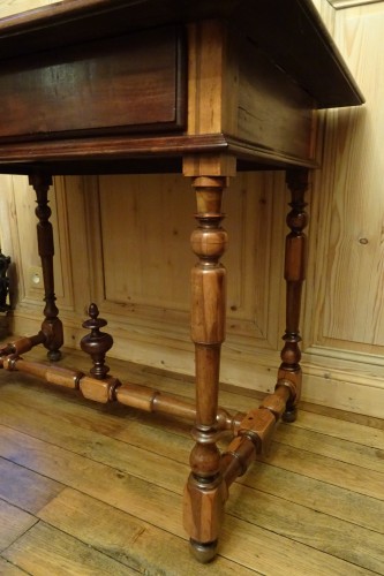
Prompt: What's farther from the viewpoint: the bulbous turned knob at pixel (97,342) or the turned table leg at pixel (205,371)? Reply in plain English.
Response: The bulbous turned knob is the more distant one.

Prompt: how far away is the bulbous turned knob at pixel (97,342) from the turned table leg at pixel (205,371)
Reply in plain English.
Response: Approximately 40.9 cm.

Prompt: Is the point at (323,163) farther from the camera than the point at (104,142), or is it the other way around? Reply in plain English.
Response: The point at (323,163) sits farther back.

Prompt: What's the distance from my viewpoint to the point at (119,236)? Reply in plain English.
Response: About 143.8 cm.

Prompt: The point at (103,432): less than 70 cm from camera?
Response: No.

Prompt: Find the distance between the point at (103,432) and the point at (104,142). Reply in plain English.
Response: About 61.5 cm, straight-line.

Prompt: Distance of the point at (119,236) relative to the point at (323,163)? Reply in plain English.
Response: Best guess: 55.4 cm.

